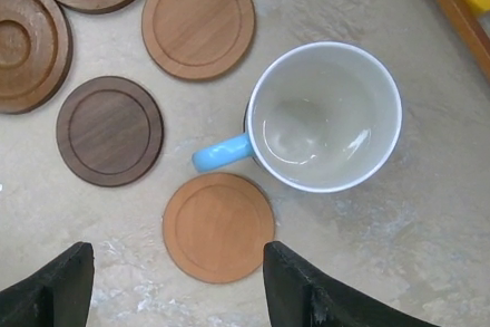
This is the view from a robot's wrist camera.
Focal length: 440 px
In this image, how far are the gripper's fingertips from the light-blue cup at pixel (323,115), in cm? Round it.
Roughly 22cm.
